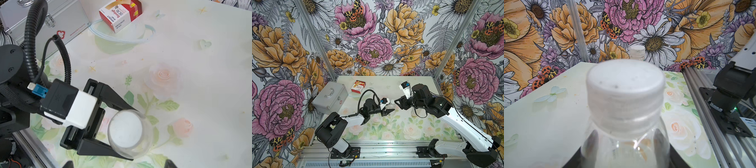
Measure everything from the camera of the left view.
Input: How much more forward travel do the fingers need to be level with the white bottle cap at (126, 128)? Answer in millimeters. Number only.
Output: 59
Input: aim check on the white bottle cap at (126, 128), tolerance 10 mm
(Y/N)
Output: N
